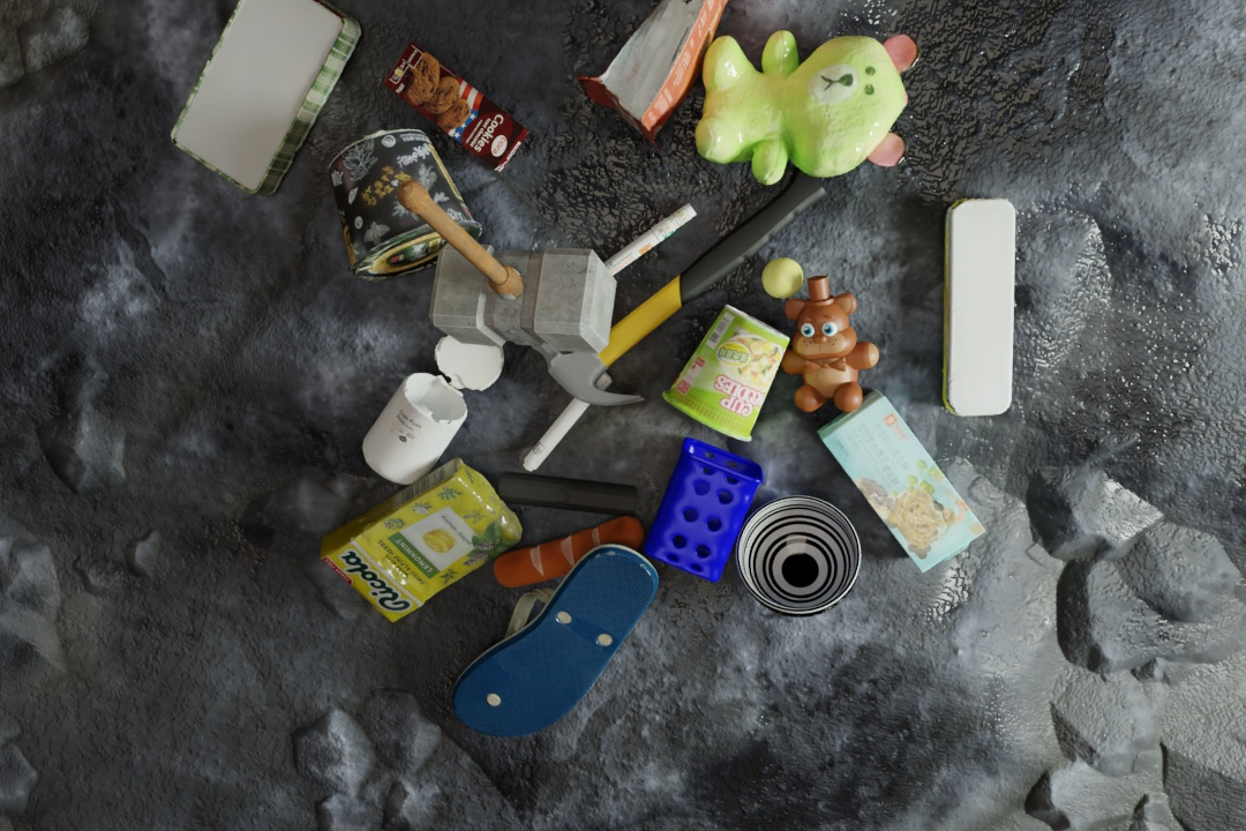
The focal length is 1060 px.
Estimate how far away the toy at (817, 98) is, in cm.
99.2
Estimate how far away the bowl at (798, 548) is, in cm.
106.4
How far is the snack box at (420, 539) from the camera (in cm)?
110.6
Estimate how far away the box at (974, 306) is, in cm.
102.4
